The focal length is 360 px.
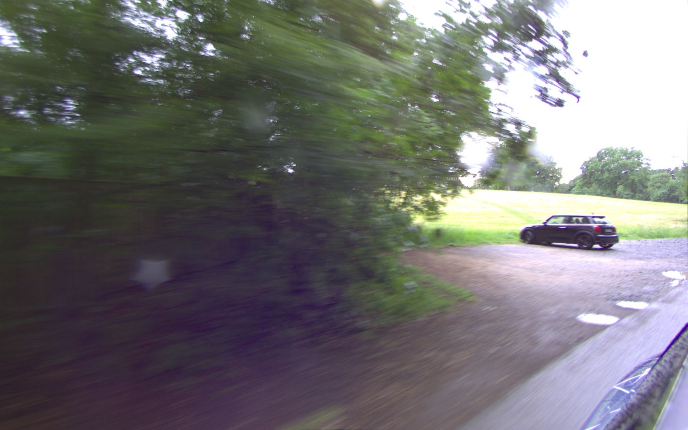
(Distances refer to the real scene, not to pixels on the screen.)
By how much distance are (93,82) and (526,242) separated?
57.3 ft

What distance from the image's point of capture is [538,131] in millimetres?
5559

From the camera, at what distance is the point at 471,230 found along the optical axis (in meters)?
18.2

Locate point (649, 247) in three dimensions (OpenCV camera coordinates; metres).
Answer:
(13.08, 1.47, 15.00)

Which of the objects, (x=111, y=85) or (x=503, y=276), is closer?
(x=111, y=85)

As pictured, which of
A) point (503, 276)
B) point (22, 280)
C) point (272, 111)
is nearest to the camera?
point (272, 111)

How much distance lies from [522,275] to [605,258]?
17.7ft

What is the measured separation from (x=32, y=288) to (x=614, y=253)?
16.7m

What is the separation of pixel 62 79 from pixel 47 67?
12.7 inches

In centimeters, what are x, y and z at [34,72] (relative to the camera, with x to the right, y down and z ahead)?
(-210, -92, 246)

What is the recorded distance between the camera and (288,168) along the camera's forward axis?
6.32m

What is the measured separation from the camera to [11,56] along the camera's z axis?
2.25 metres

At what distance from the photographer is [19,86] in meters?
2.59

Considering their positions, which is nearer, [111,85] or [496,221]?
[111,85]

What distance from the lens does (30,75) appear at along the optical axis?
2.38m

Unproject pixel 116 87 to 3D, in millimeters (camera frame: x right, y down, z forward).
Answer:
(-1819, -973, 2911)

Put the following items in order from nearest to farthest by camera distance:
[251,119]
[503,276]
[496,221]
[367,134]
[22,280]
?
1. [251,119]
2. [22,280]
3. [367,134]
4. [503,276]
5. [496,221]

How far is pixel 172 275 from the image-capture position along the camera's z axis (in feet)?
26.2

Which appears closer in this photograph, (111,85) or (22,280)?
(111,85)

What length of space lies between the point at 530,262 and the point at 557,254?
2.76 m

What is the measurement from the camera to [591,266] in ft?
33.3

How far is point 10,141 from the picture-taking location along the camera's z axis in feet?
5.31

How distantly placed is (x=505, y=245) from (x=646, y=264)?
4.84 metres
